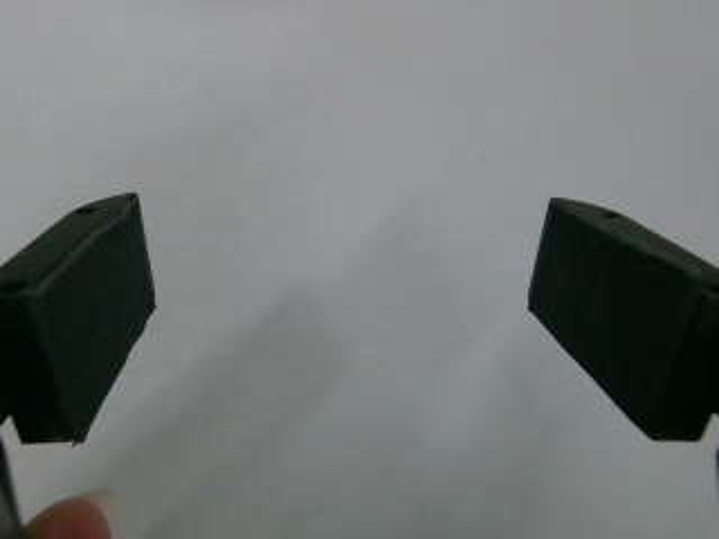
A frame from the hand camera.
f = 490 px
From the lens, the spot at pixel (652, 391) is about 7.8 centimetres away.
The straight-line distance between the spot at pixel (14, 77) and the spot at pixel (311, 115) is 10.3 centimetres.
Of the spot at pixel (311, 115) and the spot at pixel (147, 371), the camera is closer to the spot at pixel (147, 371).
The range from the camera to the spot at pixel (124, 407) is 12.2 centimetres.
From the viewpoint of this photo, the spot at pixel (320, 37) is 17.8 centimetres away.
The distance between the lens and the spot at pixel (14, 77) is 15.4 centimetres.
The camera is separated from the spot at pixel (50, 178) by 14.2 centimetres.
